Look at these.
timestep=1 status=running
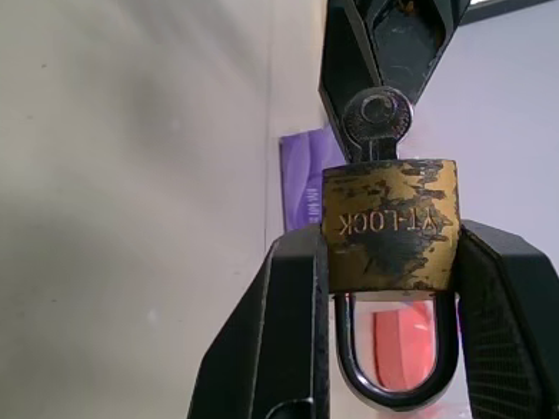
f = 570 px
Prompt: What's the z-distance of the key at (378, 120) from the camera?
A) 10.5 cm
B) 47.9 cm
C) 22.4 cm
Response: A) 10.5 cm

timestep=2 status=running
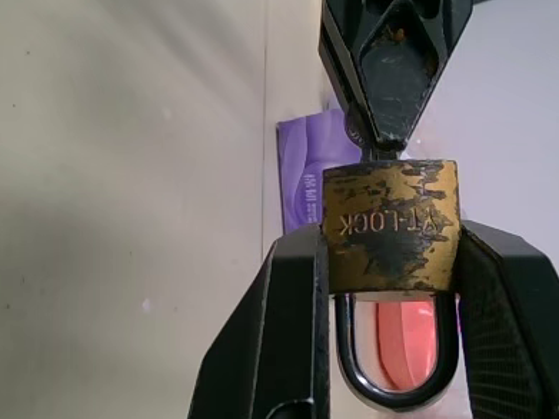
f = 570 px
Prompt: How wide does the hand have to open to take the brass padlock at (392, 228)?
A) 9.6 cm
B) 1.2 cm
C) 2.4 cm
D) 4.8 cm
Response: C) 2.4 cm

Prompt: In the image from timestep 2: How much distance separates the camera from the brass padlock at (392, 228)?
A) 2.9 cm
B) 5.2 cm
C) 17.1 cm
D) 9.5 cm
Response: D) 9.5 cm

